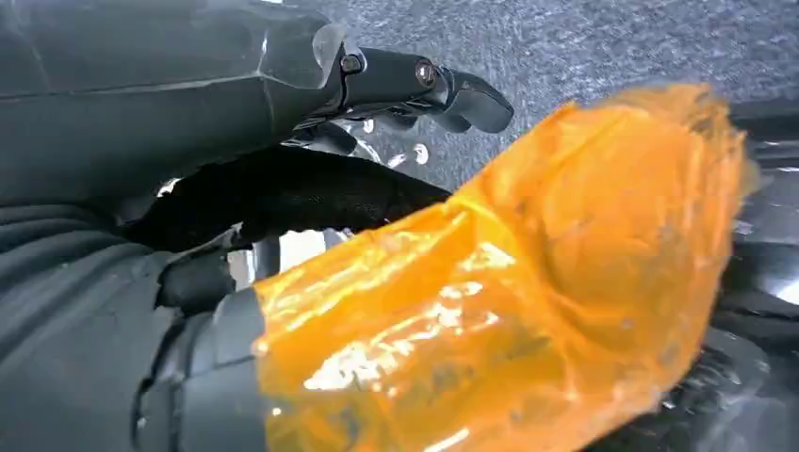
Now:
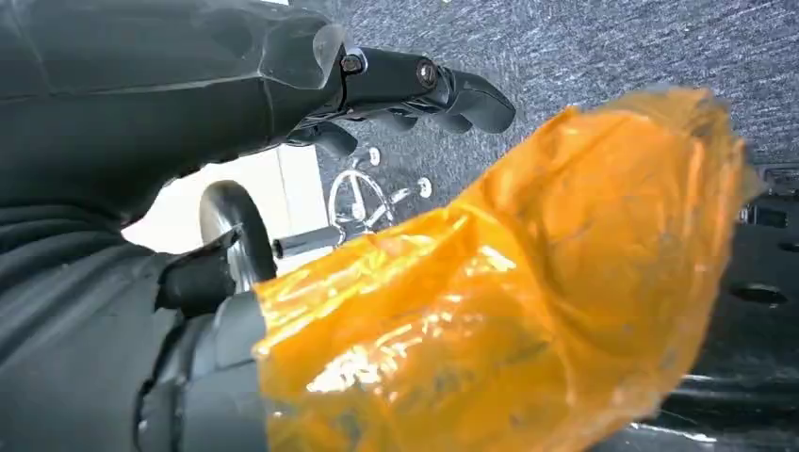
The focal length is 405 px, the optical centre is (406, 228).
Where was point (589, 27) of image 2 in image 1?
out of view
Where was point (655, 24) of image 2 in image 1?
out of view
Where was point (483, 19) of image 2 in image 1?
out of view
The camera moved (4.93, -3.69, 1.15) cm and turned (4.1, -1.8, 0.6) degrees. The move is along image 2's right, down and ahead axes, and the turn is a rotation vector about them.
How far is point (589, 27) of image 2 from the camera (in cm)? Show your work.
In image 1: out of view, so can't triangulate
Depth by eye ≈ 67.1 cm
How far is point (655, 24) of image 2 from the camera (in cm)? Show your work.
In image 1: out of view, so can't triangulate
Depth by eye ≈ 59.9 cm
